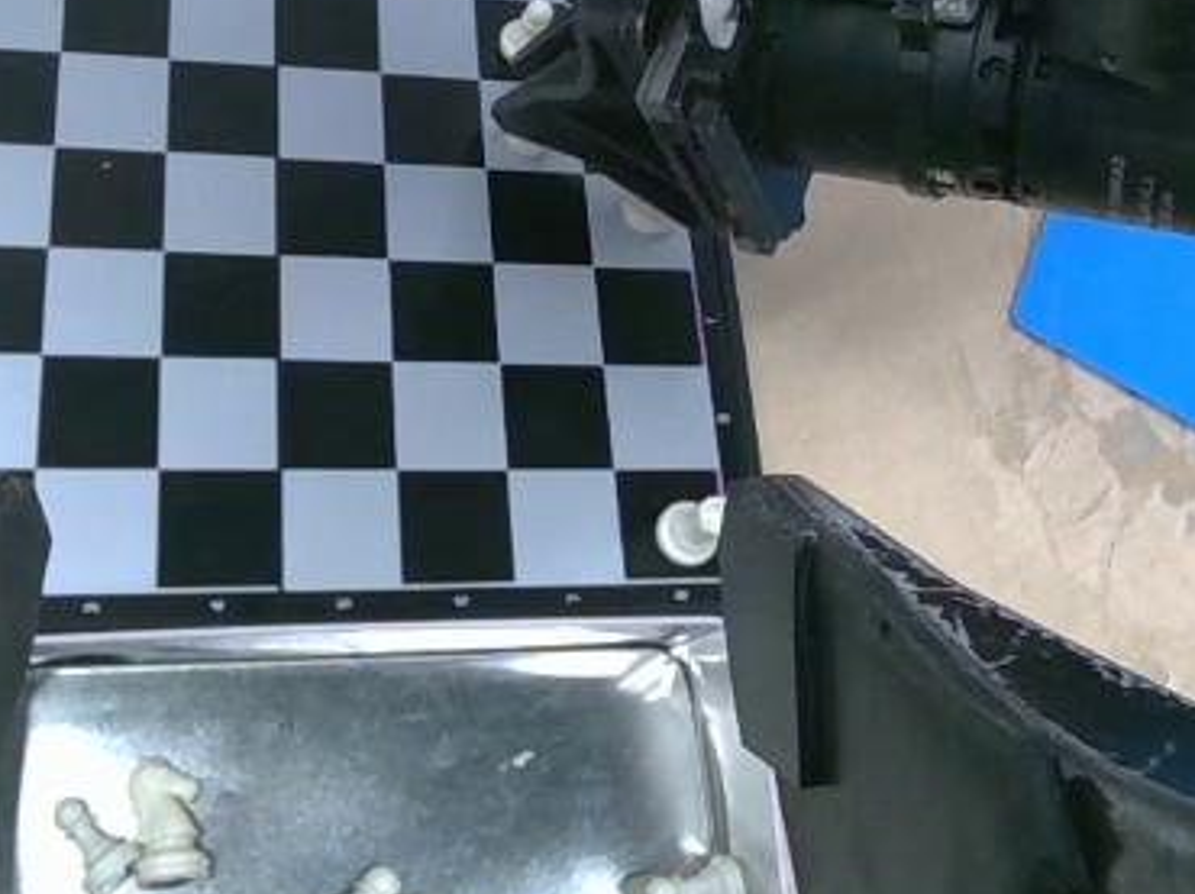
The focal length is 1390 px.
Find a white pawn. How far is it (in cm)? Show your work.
Position in the image: (163, 789)
Edge pixels: (168, 762), (173, 884)
Apparent size = √((173 - 168)² + (884 - 762)²) = 122 px
True size ≈ 2.9 cm
Depth = focal length · true size / apparent size = 1390 · 2.9 / 122 = 33.0 cm
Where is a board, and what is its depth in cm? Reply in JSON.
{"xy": [172, 266], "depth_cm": 39.2}
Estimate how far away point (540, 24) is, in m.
0.43
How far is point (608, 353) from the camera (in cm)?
41.2
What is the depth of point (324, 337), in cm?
39.4
